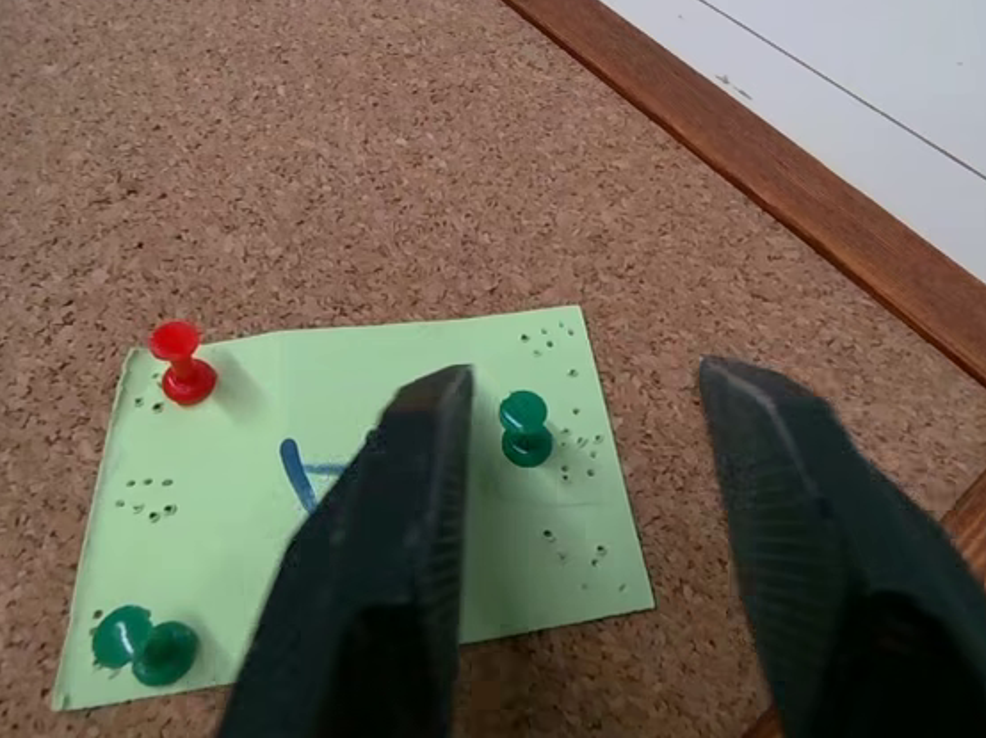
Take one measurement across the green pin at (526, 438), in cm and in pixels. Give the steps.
Actual size ≈ 1.2 cm
Opposite edges: (521, 391), (530, 467)
Apparent size = √((530 - 521)² + (467 - 391)²) = 77 px
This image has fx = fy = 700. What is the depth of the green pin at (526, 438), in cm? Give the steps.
Depth = focal length · actual size / apparent size = 700 · 1.2 / 77 = 10.9 cm
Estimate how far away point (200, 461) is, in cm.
10.4
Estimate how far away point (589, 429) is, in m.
0.110
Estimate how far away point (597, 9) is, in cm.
17.2
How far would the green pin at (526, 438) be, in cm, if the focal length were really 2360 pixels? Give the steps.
Depth = focal length · actual size / apparent size = 2360 · 1.2 / 77 = 36.8 cm
